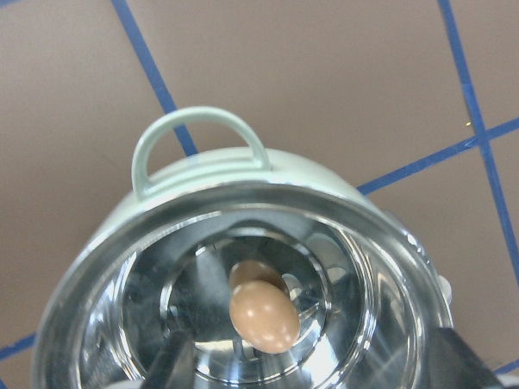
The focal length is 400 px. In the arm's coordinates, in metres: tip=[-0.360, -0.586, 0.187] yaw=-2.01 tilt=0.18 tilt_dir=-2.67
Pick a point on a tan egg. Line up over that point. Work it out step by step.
Tan egg: pixel (263, 314)
Where the gripper would land: (268, 233)
Error right in the picture ≈ -0.010 m
Error up in the picture ≈ -0.043 m
Picture right, in the arm's axes = (cos(yaw), sin(yaw)) = (cos(-2.01), sin(-2.01)) = (-0.425, -0.905)
Picture up, in the arm's axes = (-sin(yaw), cos(yaw)) = (0.905, -0.425)
Move = error right × picture right + error up × picture up = -0.010 × (-0.425, -0.905) + (-0.043) × (0.905, -0.425) = (-0.035, 0.027) m
Goal = tip + move = (-0.360, -0.586) + (-0.035, 0.027) = (-0.395, -0.559) m
Length of the move = √((-0.035)² + 0.027²) = 0.044 m
Lined up before moving (within 0.02 m)? 0.044 ≥ 0.02, so no
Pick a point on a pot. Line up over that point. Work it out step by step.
Pot: pixel (148, 276)
Where the gripper would land: (268, 233)
Error right in the picture ≈ -0.088 m
Error up in the picture ≈ -0.028 m
Picture right, in the arm's axes = (cos(yaw), sin(yaw)) = (cos(-2.01), sin(-2.01)) = (-0.425, -0.905)
Picture up, in the arm's axes = (-sin(yaw), cos(yaw)) = (0.905, -0.425)
Move = error right × picture right + error up × picture up = -0.088 × (-0.425, -0.905) + (-0.028) × (0.905, -0.425) = (0.012, 0.092) m
Goal = tip + move = (-0.360, -0.586) + (0.012, 0.092) = (-0.348, -0.494) m
Length of the move = √(0.012² + 0.092²) = 0.093 m
Lined up before moving (within 0.02 m)? 0.093 ≥ 0.02, so no
